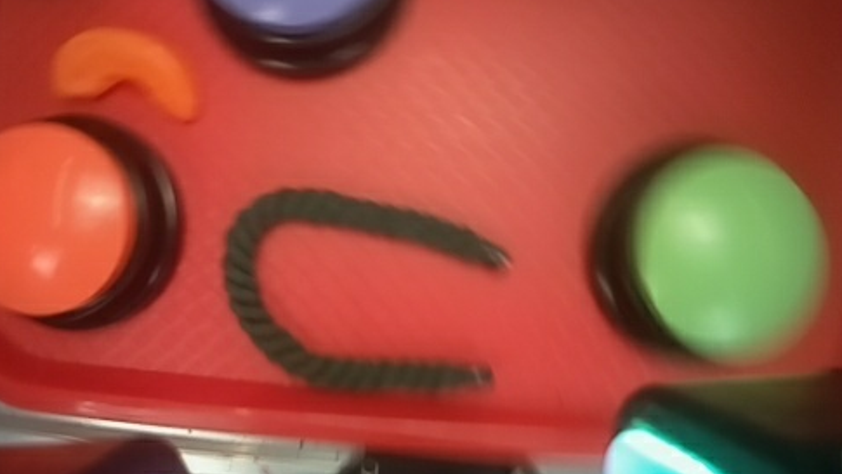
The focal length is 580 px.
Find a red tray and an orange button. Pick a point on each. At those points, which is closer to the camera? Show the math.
Red tray: pixel (526, 80), depth ≈ 22.7 cm
Orange button: pixel (44, 214), depth ≈ 19.5 cm
Comparison: 19.5 < 22.7
Closer to the camera: orange button
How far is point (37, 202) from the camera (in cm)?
19.5
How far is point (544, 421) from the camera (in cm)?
22.6
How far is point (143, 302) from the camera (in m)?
0.225
